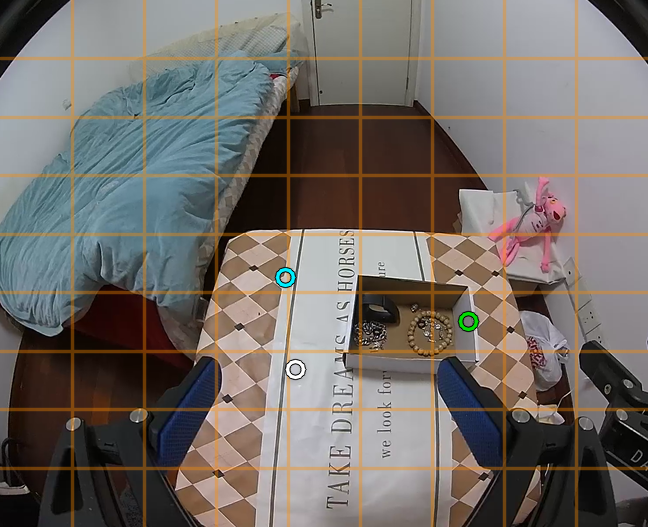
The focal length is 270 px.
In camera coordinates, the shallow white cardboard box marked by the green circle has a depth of 34.2 cm.
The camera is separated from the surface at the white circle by 37.2 cm.
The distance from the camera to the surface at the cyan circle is 47.4 cm.
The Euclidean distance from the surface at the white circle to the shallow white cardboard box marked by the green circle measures 26.3 cm.
